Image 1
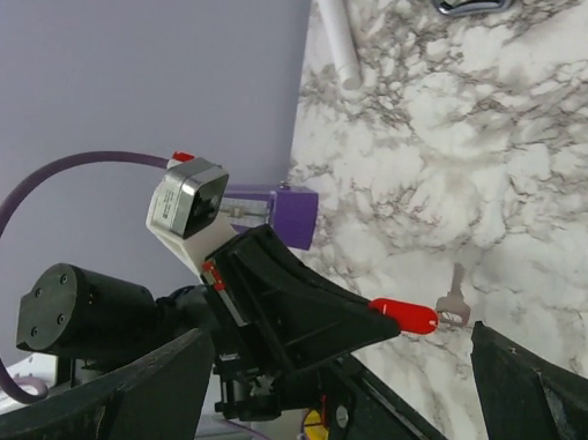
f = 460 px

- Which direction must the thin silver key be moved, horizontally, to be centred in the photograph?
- left
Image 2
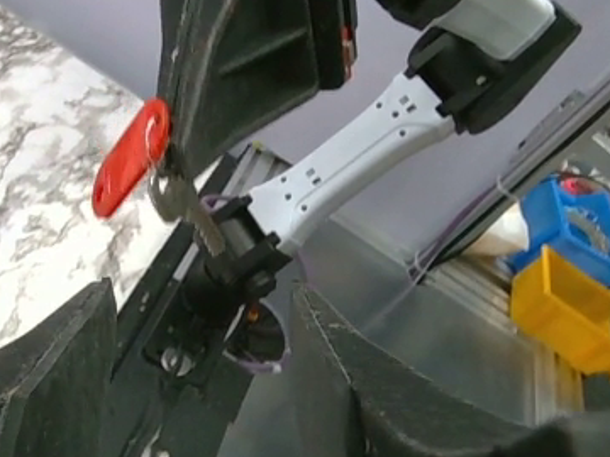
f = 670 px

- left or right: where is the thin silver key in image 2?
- left
